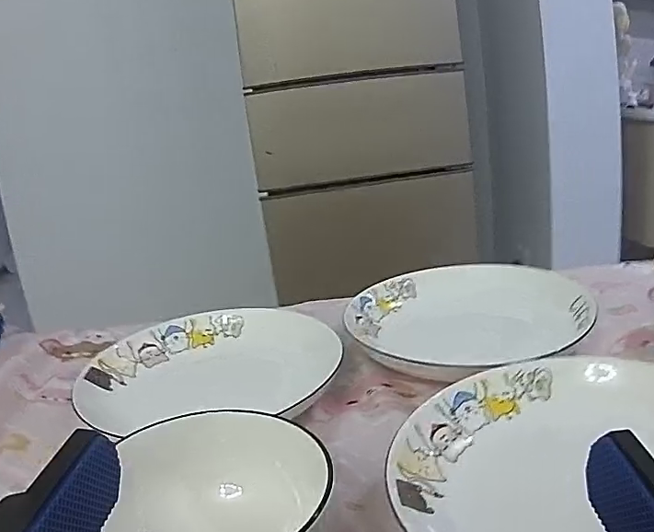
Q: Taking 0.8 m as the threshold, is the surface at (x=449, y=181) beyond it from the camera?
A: yes
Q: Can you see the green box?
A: no
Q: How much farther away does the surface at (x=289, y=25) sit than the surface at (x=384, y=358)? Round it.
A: about 0.8 m
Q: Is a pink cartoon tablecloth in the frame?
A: yes
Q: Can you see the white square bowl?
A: no
